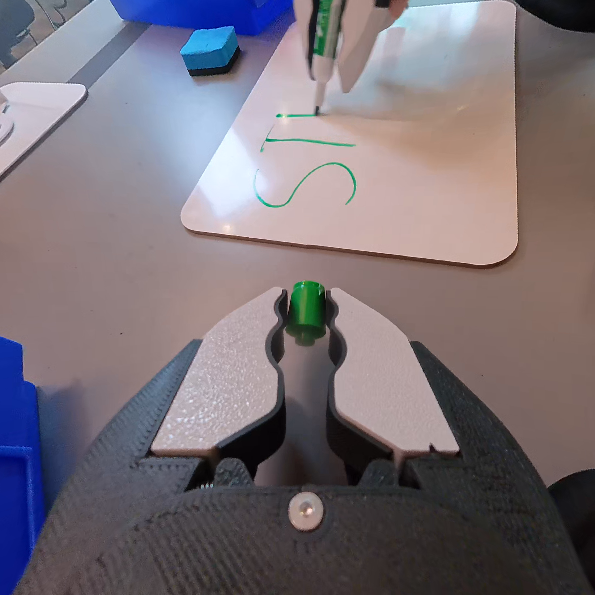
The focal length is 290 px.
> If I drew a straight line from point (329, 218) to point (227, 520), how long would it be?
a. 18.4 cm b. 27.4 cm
a.
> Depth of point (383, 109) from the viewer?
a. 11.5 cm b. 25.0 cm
b.
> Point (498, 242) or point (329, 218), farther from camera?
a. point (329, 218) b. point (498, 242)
a.
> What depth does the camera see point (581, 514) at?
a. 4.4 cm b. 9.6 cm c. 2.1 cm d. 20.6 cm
b.
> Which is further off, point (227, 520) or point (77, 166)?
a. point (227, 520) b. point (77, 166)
b.
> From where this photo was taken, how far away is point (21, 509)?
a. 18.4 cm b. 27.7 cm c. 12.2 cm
c.
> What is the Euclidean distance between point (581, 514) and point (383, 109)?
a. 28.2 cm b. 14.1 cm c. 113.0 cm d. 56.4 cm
a.
